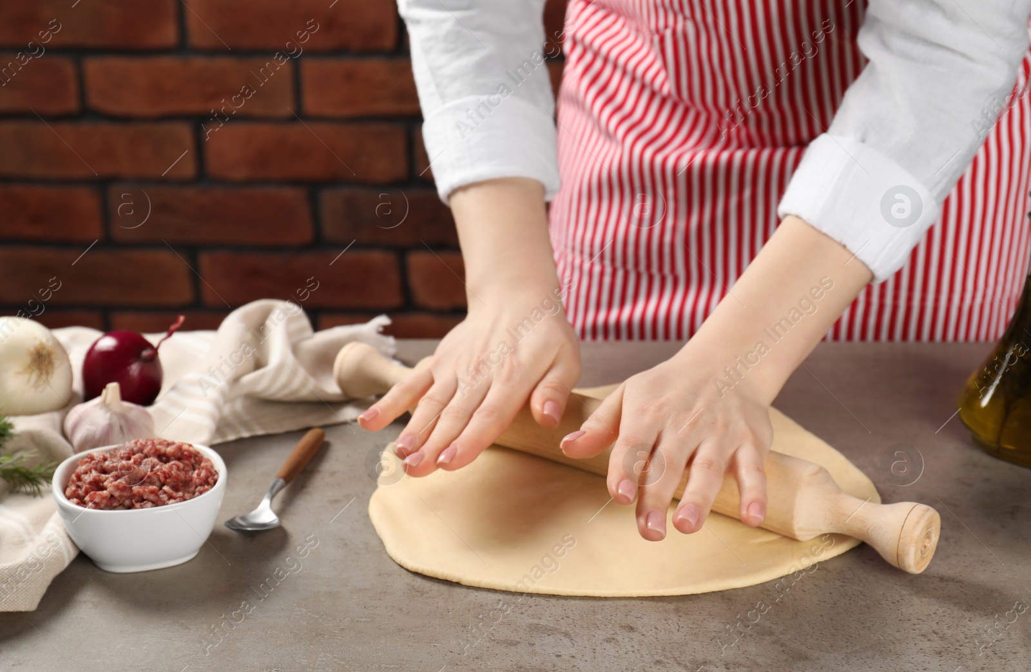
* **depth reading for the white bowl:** 0.797 m
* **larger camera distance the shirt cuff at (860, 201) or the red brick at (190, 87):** The red brick
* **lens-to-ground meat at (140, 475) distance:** 0.814 m
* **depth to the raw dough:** 0.852 m
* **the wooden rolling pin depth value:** 0.830 m
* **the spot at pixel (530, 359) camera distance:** 0.932 m
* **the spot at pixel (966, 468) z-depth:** 0.946 m
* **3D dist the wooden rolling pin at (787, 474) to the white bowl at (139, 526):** 0.392 m
